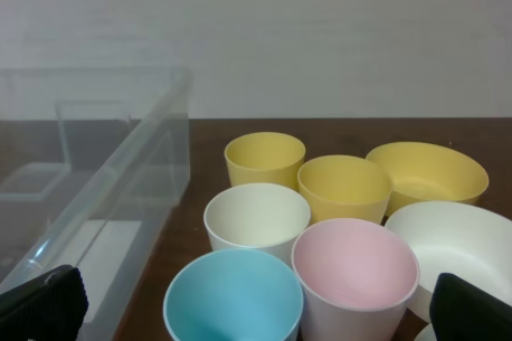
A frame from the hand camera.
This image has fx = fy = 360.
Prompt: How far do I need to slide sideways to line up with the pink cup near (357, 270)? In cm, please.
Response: 7.4 cm right, approximately.

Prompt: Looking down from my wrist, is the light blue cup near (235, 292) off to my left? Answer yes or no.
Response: Yes.

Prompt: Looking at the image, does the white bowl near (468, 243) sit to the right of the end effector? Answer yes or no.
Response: Yes.

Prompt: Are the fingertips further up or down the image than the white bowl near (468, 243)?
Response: The fingertips are further down in the image.

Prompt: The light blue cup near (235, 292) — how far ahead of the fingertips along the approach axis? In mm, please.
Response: Approximately 115 mm.

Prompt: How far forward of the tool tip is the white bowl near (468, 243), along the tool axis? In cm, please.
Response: 19.5 cm or so.

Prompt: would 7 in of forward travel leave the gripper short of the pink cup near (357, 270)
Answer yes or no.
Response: No.

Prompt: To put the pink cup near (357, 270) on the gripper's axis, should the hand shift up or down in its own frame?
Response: In the gripper frame, pointing straight at the pink cup near (357, 270) requires the gripper to move down.

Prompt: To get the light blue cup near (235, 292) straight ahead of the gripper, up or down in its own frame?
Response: The gripper should go down.

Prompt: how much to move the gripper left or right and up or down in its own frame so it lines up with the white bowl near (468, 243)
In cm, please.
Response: Move the gripper 19.2 cm right and 12.5 cm down.

